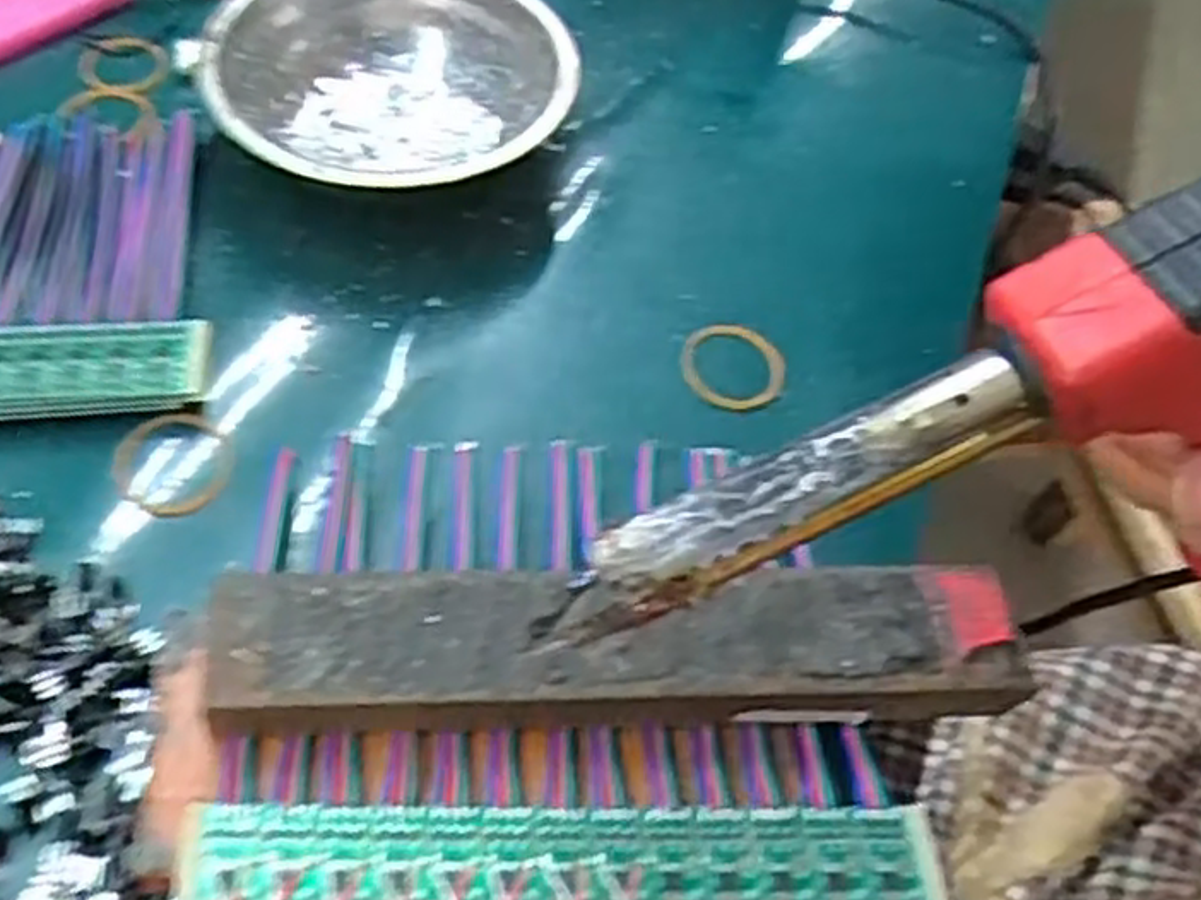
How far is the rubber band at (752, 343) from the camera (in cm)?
36.0
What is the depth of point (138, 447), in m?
0.320
